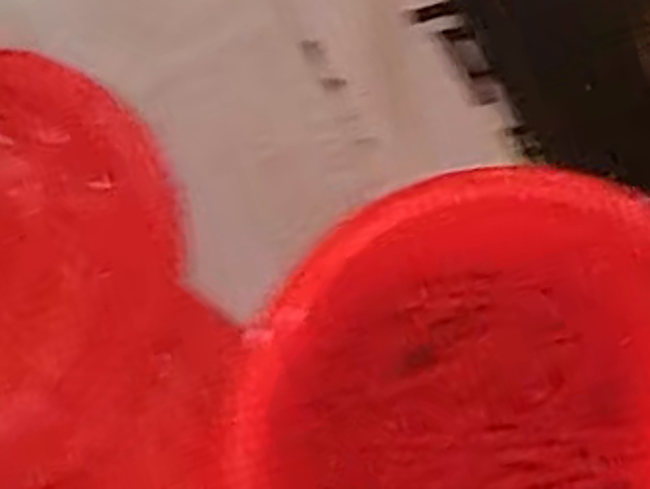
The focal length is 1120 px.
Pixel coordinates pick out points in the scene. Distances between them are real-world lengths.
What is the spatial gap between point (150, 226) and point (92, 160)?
5.3 centimetres

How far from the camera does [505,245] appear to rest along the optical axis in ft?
1.50

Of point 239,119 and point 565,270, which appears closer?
point 565,270

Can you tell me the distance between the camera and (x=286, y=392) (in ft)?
1.48

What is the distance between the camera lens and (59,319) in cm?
63.9

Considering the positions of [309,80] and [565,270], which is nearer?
[565,270]

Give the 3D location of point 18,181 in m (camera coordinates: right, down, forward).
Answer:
(-0.174, -0.037, 0.648)

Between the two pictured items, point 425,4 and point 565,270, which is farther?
point 425,4

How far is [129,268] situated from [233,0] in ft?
0.54

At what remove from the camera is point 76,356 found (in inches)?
25.01

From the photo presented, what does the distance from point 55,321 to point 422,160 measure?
22.2 cm

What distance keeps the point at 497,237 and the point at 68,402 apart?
0.29 m

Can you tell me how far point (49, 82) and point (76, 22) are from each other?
0.04 m

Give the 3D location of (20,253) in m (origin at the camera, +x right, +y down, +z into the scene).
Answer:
(-0.171, 0.004, 0.646)

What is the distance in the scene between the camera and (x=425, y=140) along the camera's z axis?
63.0 cm

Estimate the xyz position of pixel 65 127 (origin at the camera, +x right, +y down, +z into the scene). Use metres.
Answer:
(-0.149, -0.068, 0.648)

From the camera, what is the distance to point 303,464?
444 mm

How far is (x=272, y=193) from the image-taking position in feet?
2.04

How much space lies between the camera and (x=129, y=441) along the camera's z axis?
62.7 cm

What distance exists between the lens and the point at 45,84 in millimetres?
647

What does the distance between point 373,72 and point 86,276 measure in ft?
0.65
